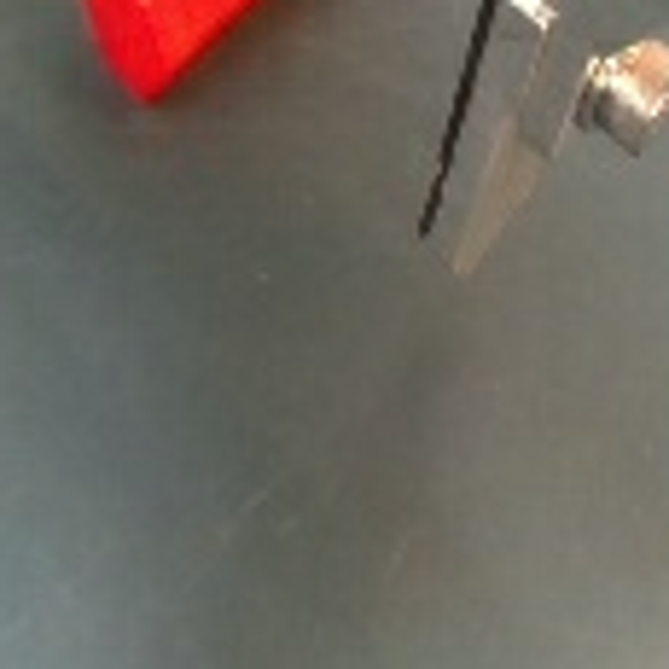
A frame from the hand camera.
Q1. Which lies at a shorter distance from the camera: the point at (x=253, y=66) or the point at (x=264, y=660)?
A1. point at (x=264, y=660)

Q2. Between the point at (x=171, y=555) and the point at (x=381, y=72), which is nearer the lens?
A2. point at (x=171, y=555)

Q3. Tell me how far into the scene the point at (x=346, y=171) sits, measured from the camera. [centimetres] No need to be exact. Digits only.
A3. 16

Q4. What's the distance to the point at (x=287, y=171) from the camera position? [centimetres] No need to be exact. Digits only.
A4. 16

